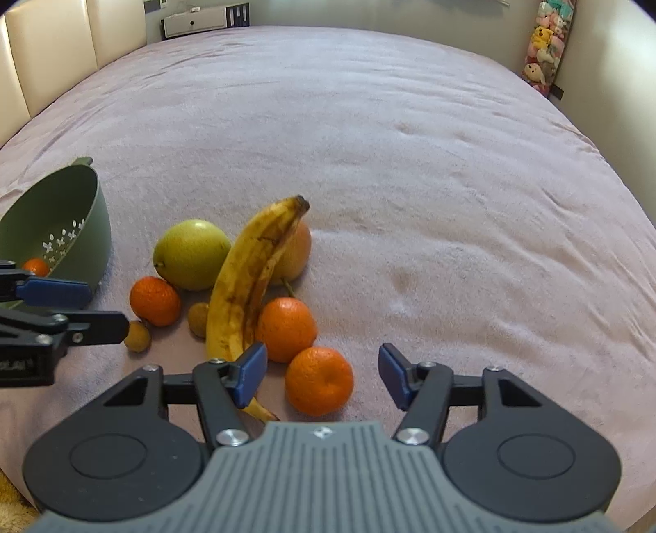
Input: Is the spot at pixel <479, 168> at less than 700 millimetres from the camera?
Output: yes
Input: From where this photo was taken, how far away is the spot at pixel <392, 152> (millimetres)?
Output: approximately 396 millimetres
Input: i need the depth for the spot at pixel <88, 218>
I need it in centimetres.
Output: approximately 20.6 centimetres
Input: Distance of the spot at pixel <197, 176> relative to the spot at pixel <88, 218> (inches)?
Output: approximately 6.9 inches
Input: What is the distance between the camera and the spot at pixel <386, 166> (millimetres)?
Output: approximately 374 millimetres
